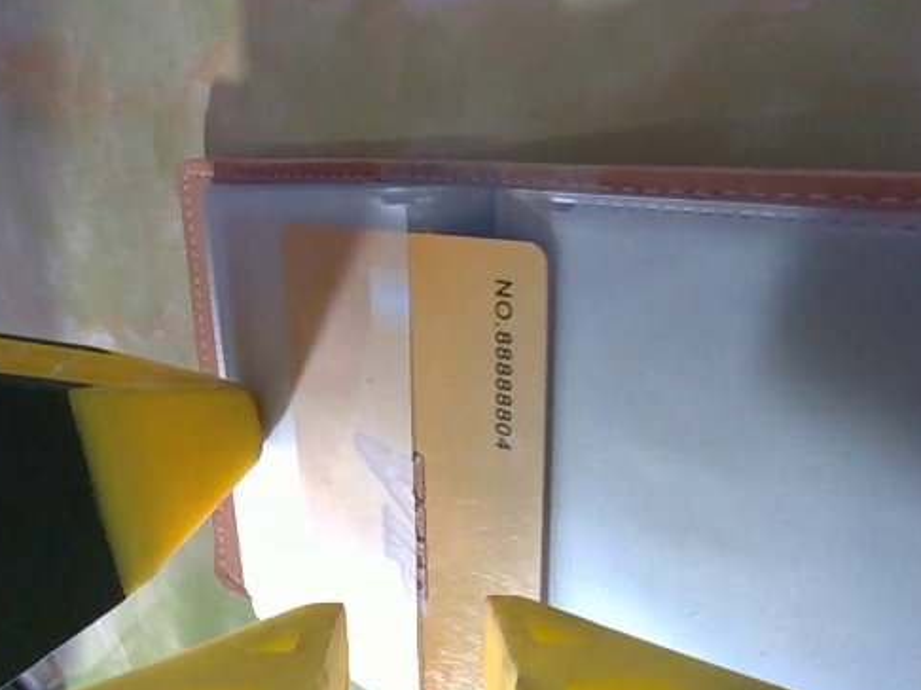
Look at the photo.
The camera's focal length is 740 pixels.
Prompt: Which way to the card holder at (777, 412) from the tool tip, left or right?
Response: right

Prompt: distance from camera to the card holder at (777, 412), in m?
Response: 0.086

Prompt: To have my jaws aim straight at the card holder at (777, 412), which way in my camera view: up or down?
Response: up

